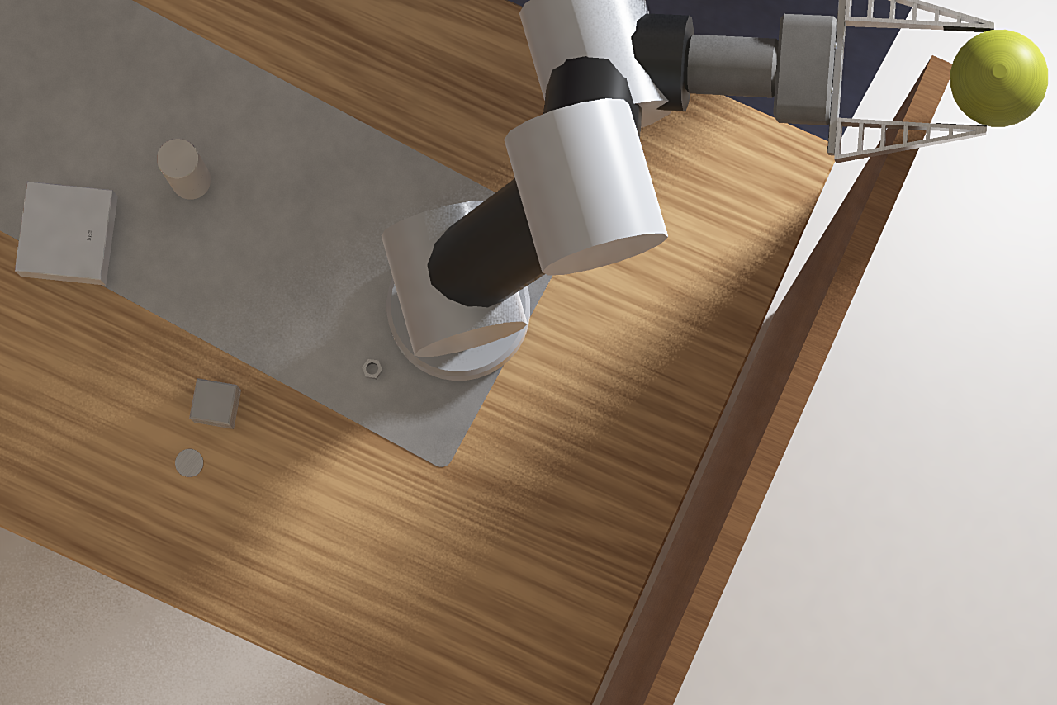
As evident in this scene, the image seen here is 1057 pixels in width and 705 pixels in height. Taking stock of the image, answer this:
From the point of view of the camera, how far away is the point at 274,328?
218.6 centimetres

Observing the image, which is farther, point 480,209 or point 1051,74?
point 1051,74

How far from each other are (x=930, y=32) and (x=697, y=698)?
0.901 metres

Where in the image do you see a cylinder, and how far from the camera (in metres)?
[183, 168], 2.118 metres

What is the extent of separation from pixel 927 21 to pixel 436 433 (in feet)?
1.963

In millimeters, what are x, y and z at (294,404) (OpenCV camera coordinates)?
(-208, 47, 2177)

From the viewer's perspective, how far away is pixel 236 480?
2167 mm

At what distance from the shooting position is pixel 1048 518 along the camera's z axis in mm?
3047

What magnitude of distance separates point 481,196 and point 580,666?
429 millimetres

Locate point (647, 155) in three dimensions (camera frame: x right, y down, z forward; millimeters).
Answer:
(108, -178, 2211)

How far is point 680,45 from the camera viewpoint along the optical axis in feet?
6.062

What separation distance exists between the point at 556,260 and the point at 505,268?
12.3 cm

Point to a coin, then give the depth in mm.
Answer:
(189, 462), 2167 mm

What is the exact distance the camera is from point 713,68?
6.091 ft

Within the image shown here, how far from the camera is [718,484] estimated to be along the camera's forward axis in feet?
7.621

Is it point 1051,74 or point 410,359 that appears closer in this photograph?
point 410,359

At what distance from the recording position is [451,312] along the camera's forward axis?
1980 millimetres

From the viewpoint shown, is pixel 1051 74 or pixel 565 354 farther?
pixel 1051 74

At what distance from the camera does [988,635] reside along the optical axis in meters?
3.026
